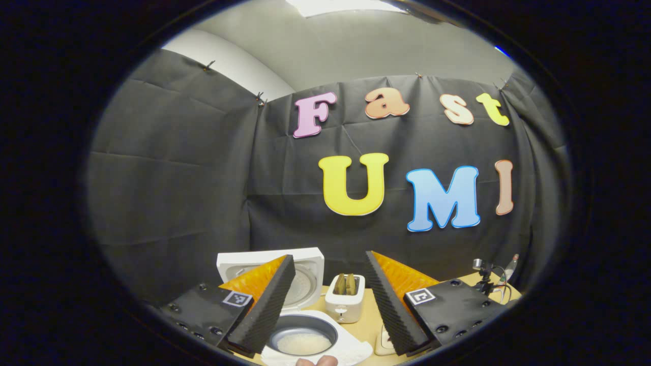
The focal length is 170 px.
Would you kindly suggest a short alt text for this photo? Fisheye view of a gripper facing a tabletop and colourful letters on black cloth
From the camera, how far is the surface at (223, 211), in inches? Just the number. 31.2
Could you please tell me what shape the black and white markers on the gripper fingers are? Roughly square
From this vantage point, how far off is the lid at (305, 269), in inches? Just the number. 13.8
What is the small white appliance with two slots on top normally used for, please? It is normally used for toasting slices of bread.
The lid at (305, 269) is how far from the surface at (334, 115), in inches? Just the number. 35.5
